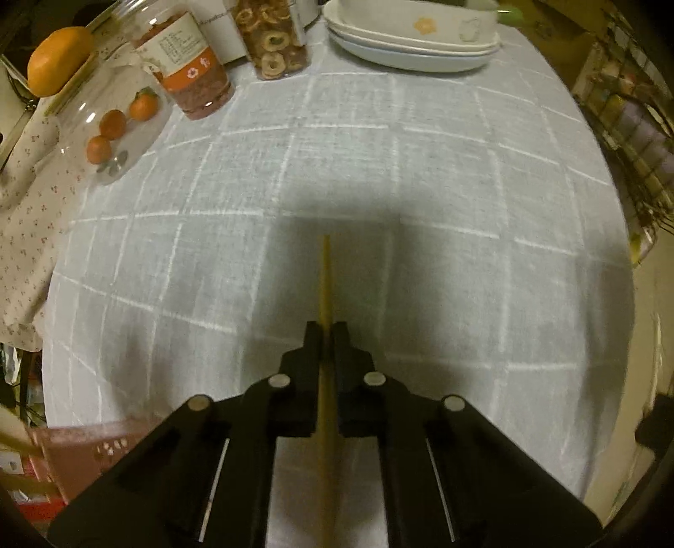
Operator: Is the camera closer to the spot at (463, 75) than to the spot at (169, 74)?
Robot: no
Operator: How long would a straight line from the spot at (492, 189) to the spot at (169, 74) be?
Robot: 25.5 cm
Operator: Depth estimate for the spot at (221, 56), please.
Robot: 18.9 cm
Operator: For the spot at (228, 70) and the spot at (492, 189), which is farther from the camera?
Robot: the spot at (228, 70)
